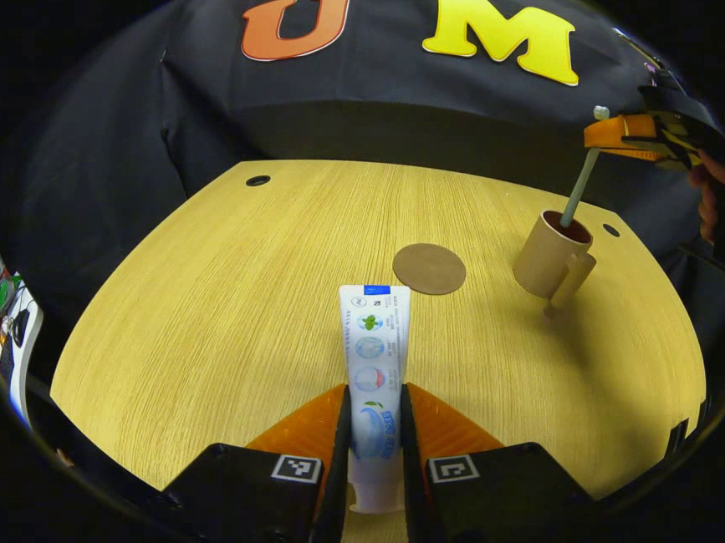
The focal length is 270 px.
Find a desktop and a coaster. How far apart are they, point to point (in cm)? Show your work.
Desktop: at (225, 310), depth: about 25.0 cm
Coaster: at (428, 269), depth: about 31.0 cm
Offset in the image plane: about 22.7 cm
Depth offset = 31.0 - 25.0 = 6.0 cm
Total distance = sqrt(offset in the image plane^2 + depth offset^2) = sqrt(22.7^2 + 6.0^2) = 23.5 cm
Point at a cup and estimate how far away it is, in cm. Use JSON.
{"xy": [548, 255], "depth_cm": 25.7}
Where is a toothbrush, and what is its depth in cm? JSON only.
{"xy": [579, 193], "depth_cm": 21.2}
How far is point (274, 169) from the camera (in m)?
0.500
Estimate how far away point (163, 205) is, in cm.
53.8
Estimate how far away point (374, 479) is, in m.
0.105
